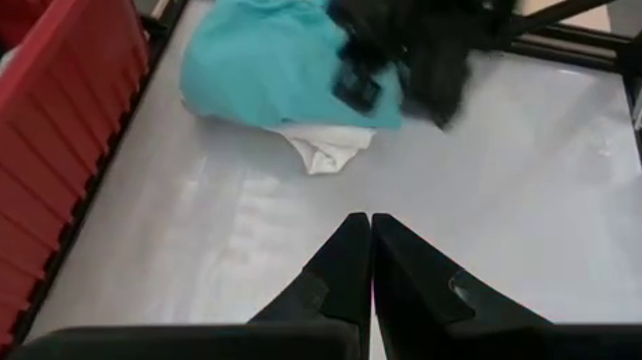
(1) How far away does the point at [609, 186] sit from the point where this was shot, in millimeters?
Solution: 618 mm.
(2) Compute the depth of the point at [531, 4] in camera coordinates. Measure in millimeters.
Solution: 781 mm.
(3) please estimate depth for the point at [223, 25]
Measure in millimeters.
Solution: 545 mm.
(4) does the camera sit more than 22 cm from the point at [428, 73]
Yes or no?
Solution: Yes.
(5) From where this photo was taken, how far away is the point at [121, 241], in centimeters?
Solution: 52.8 cm.
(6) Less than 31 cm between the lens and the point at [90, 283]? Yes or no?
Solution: No.
